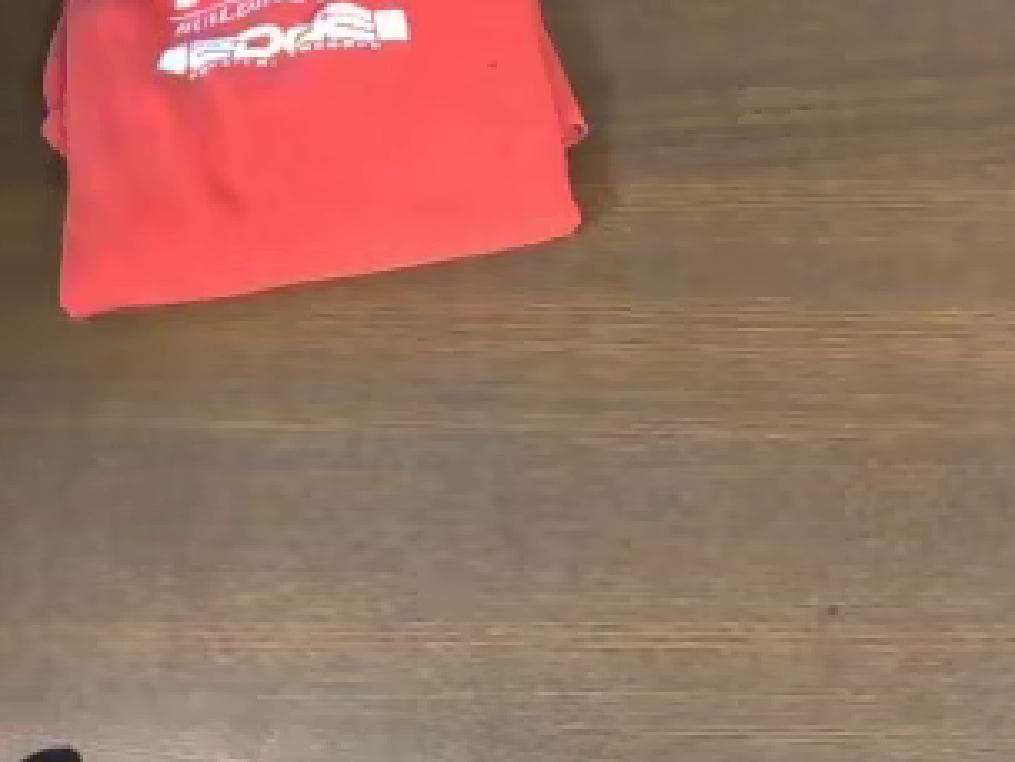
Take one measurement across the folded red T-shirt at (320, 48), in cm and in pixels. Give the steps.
Physical size: about 18.6 cm
Edge pixels: (49, 70), (548, 30)
Size in the image = sqrt((548 - 49)^2 + (70 - 30)^2) = 501 px
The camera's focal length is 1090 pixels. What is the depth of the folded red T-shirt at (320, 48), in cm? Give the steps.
Depth = focal length * physical size / size in the image = 1090 * 18.6 / 501 = 40.5 cm
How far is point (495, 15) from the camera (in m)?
0.40
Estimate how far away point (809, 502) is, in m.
0.36
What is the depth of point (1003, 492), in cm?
35.4
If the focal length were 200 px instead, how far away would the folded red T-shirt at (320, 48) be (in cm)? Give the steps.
Depth = focal length * physical size / size in the image = 200 * 18.6 / 501 = 7.4 cm
